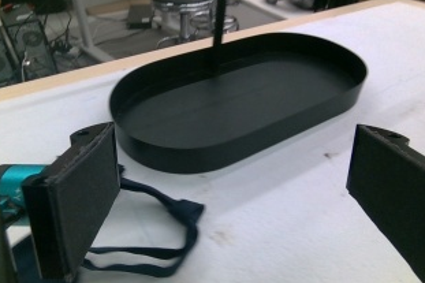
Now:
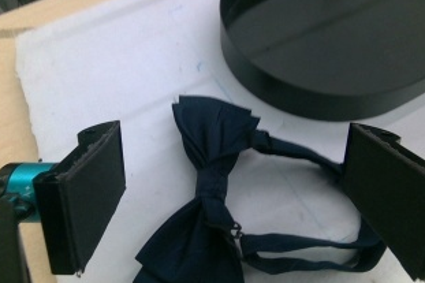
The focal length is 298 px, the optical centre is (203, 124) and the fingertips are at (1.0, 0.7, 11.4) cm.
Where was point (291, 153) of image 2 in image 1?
[136, 188]
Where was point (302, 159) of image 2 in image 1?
[143, 193]
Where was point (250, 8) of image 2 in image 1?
[146, 99]
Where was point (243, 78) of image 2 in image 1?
[124, 145]
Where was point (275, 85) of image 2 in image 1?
[145, 148]
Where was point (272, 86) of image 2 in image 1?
[143, 150]
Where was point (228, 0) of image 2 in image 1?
[124, 93]
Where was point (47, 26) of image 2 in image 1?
out of view
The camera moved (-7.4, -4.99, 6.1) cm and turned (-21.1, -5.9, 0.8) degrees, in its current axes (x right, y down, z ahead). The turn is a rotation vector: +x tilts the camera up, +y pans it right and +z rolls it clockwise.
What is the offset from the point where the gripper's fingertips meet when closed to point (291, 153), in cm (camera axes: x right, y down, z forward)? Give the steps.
Same point in image 1: (136, 188)
Lens distortion: small
Without the rotation = (136, 188) rotated by (21.1, 5.9, -0.8) degrees = (169, 77)
Disparity in x = 169 - 291 = -122 px
Pixels from centre = 169 - 203 = -34 px
Depth = (focal length · move right - pixels from centre · move ahead) / disparity = (298 · (-7.4) - (-34) · 6.1) / (-122) = (-2205.2 - (-207.4)) / (-122) = -1997.8 / (-122) = 16.4 cm
Right of the camera = (x - centre x) · depth / focal length = (291 - 203) · 16.4 / 298 = 4.8 cm
Down from the camera = (y - centre y) · depth / focal length = (153 - 124) · 16.4 / 298 = 1.6 cm
Offset = (right, down, depth) - fingertips = (4.8, 1.6, 16.4) - (1.0, 0.7, 11.4) = (3.8, 0.9, 5.0) cm
Would closing now pinch that exact spot? no
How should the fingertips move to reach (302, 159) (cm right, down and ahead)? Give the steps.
Same point in image 1: (143, 193)
Lens distortion: small
Without the rotation = (143, 193) rotated by (21.1, 5.9, -0.8) degrees = (176, 82)
Disparity in x = 176 - 302 = -126 px
Pixels from centre = 176 - 203 = -27 px
Depth = (focal length · move right - pixels from centre · move ahead) / disparity = (298 · (-7.4) - (-27) · 6.1) / (-126) = (-2205.2 - (-164.7)) / (-126) = -2040.5 / (-126) = 16.2 cm
Right of the camera = (x - centre x) · depth / focal length = (302 - 203) · 16.2 / 298 = 5.4 cm
Down from the camera = (y - centre y) · depth / focal length = (159 - 124) · 16.2 / 298 = 1.9 cm
Offset = (right, down, depth) - fingertips = (5.4, 1.9, 16.2) - (1.0, 0.7, 11.4) = (4.4, 1.2, 4.8) cm
Would closing now pinch that exact spot? no
